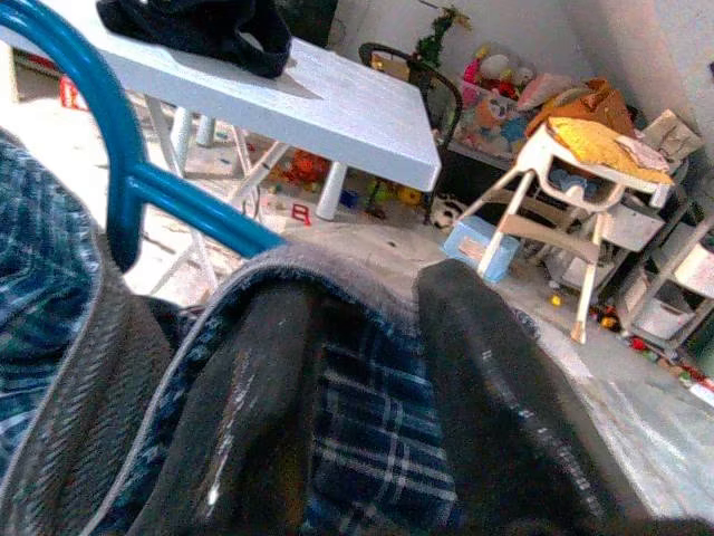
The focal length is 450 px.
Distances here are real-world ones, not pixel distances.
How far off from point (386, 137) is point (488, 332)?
68.9cm

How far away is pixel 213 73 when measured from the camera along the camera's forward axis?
0.704 metres

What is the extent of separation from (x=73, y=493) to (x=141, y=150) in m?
0.099

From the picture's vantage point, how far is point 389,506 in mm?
101

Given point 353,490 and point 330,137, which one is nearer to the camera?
point 353,490

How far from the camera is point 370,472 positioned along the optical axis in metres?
0.102

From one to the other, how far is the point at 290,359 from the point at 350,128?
2.214 ft

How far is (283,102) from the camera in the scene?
704mm

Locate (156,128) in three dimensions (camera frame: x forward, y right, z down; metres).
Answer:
(0.838, -0.369, -0.250)

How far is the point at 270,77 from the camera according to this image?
78.1 cm

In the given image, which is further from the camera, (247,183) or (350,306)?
(247,183)

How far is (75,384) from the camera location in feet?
0.360

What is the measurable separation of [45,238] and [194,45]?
710 mm

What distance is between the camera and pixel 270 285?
0.077m

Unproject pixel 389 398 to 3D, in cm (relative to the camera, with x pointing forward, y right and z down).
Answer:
(10.1, 0.8, 3.0)

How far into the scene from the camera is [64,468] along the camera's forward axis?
0.334 ft

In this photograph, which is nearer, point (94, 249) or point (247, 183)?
point (94, 249)

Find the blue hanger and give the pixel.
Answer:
(135, 180)

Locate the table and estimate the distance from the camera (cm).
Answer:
(336, 112), 75.3 cm
